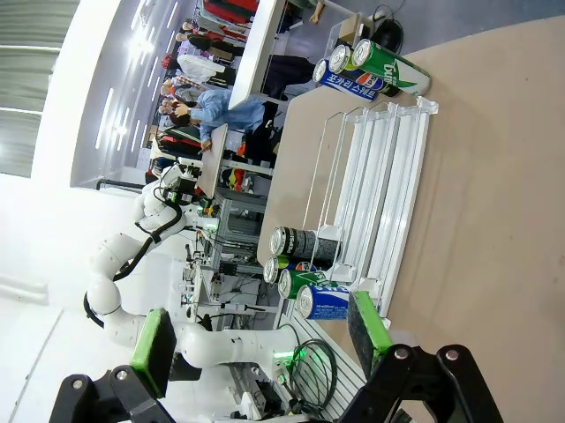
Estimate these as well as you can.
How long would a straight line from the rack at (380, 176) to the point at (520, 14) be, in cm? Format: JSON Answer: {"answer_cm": 138.8}
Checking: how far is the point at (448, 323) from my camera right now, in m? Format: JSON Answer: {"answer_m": 0.381}
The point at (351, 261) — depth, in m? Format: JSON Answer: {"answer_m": 0.610}
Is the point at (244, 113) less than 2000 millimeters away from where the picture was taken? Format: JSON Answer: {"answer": false}
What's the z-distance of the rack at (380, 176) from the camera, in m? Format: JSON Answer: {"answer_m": 0.569}
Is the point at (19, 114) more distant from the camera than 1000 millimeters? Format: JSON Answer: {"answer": true}
